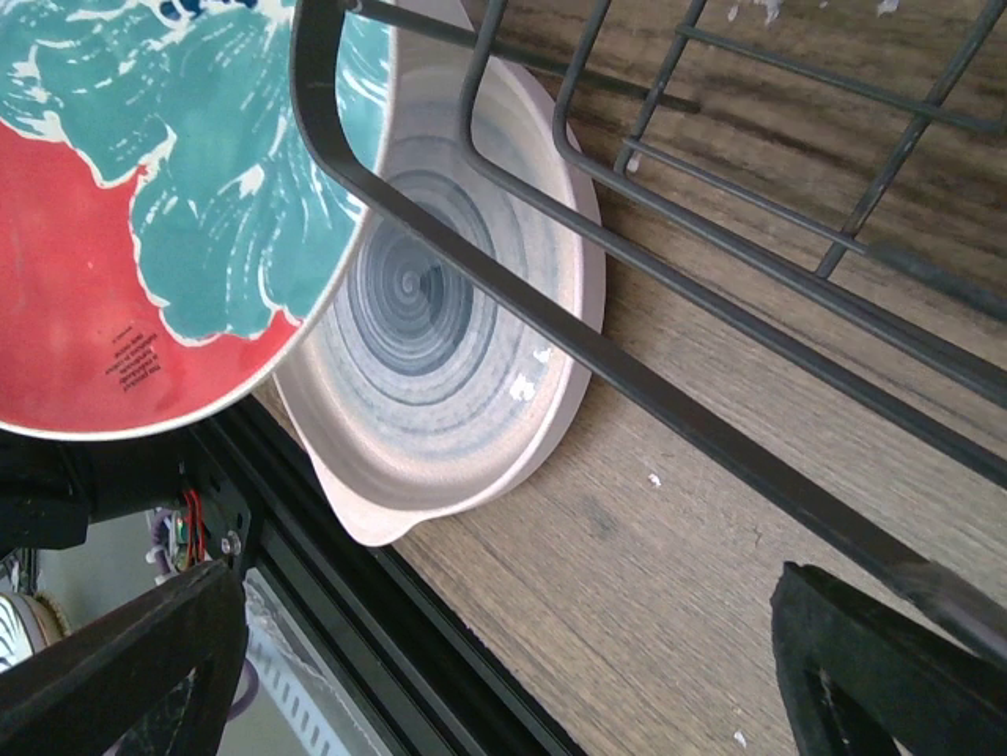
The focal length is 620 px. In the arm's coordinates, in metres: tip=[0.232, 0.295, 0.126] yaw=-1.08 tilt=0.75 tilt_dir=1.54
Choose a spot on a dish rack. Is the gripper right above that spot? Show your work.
Dish rack: at (970, 615)
Spot straight below the gripper: (749, 466)
Gap right in the picture ≈ 0.056 m
Gap up in the picture ≈ 0.012 m, after correcting for the viewing angle (in raw pixels, the point is below the landing spot)
Picture right, in the arm's axes = (cos(yaw), sin(yaw)) = (cos(-1.08), sin(-1.08)) = (0.471, -0.882)
Picture up, in the arm's axes = (-sin(yaw), cos(yaw)) = (0.882, 0.471)
Move = gap right * picture right + gap up * picture up = 0.056 * (0.471, -0.882) + 0.012 * (0.882, 0.471) = (0.037, -0.044) m
Target = tip + move = (0.232, 0.295) + (0.037, -0.044) = (0.269, 0.251) m
Length of the move = sqrt(0.037^2 + (-0.044)^2) = 0.057 m
Lined up (within 0.02 m)? 0.057 >= 0.02, so no
